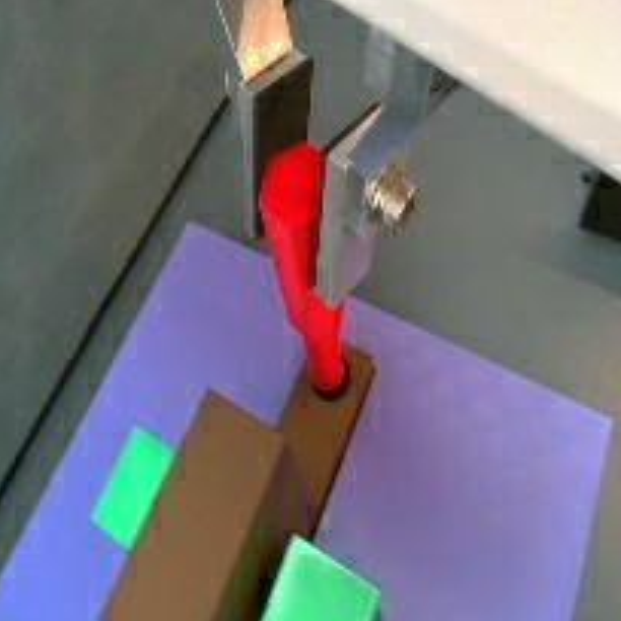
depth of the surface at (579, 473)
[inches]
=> 8.0
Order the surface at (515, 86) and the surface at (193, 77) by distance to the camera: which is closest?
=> surface at (515, 86)
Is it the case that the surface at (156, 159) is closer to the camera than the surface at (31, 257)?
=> nope
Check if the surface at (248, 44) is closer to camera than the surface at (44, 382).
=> yep
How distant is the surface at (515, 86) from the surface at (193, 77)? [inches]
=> 14.1
